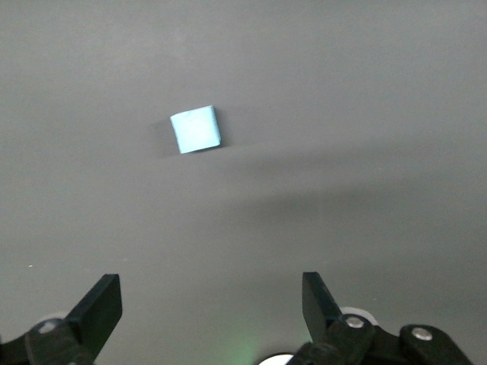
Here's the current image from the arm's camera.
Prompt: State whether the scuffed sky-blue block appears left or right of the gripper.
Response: left

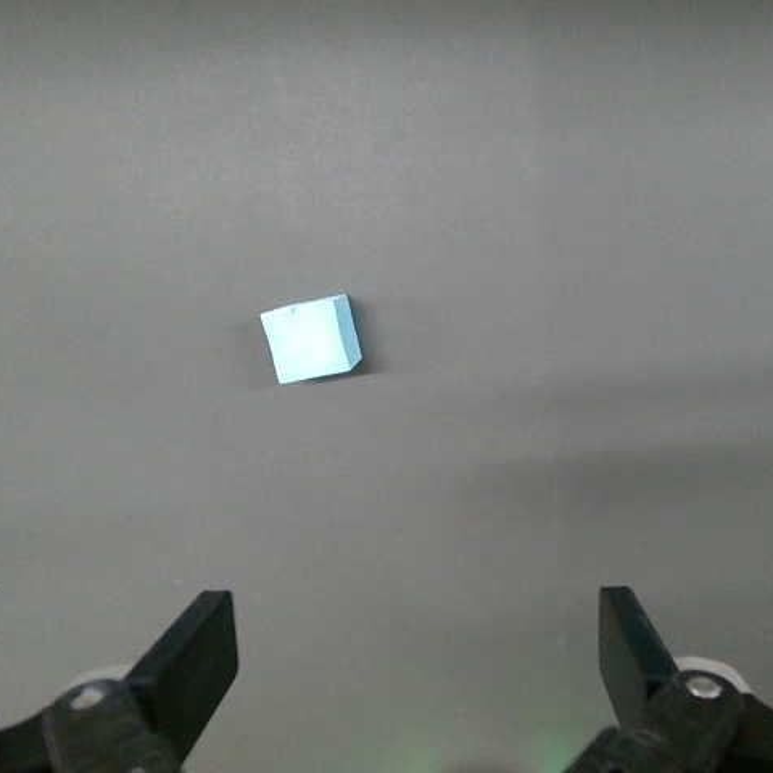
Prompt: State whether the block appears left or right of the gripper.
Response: left

